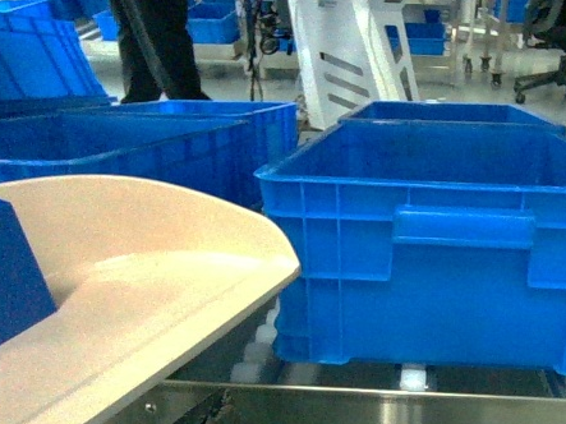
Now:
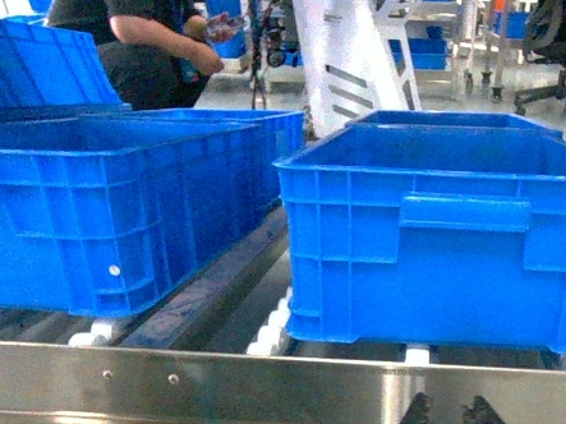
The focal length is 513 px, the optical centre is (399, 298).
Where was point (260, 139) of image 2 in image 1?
[249, 135]
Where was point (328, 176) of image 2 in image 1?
[315, 188]
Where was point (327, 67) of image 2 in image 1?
[322, 54]
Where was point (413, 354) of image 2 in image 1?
[409, 375]
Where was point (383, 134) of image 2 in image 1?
[378, 131]
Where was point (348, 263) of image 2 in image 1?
[337, 281]
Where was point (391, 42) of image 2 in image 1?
[387, 28]
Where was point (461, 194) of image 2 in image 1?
[460, 208]
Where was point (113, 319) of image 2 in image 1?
hidden
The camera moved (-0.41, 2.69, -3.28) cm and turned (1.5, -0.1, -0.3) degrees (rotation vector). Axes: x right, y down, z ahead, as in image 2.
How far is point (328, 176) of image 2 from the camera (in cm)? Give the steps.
In image 1: (315, 188)
Lens distortion: small
Without the rotation = (315, 188) rotated by (-1.5, 0.1, 0.3) degrees = (317, 202)
Parallax in y = 202 − 176 = 26 px
Pixels from centre = 202 − 298 = -96 px
Depth = (focal length × move down − pixels from centre × move ahead) / parallax = (513 × 2.69 − (-96) × (-3.28)) / 26 = (1379.97 − 314.88) / 26 = 1065.09 / 26 = 41.0 cm
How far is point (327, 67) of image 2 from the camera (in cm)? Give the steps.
In image 1: (322, 54)
Lens distortion: small
Without the rotation = (322, 54) rotated by (-1.5, 0.1, 0.3) degrees = (325, 70)
Parallax in y = 70 − 67 = 3 px, too small to triangulate
Depth ≈ 186.9 cm
